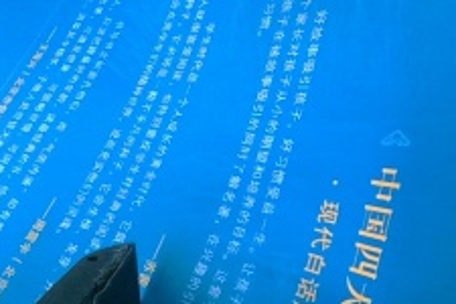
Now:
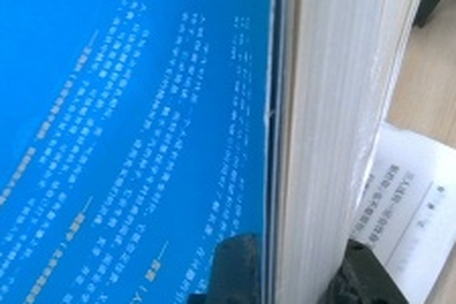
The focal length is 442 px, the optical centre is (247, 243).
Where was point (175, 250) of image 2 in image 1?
moved
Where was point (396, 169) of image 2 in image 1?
hidden
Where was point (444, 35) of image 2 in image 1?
out of view
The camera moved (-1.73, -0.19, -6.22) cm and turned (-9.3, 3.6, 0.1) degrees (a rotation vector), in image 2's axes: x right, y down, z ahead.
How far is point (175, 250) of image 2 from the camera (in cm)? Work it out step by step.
In image 1: it moved, so can't triangulate
Depth ≈ 20.0 cm
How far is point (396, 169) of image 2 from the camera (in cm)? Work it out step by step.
In image 1: hidden, so can't triangulate
Depth ≈ 20.0 cm
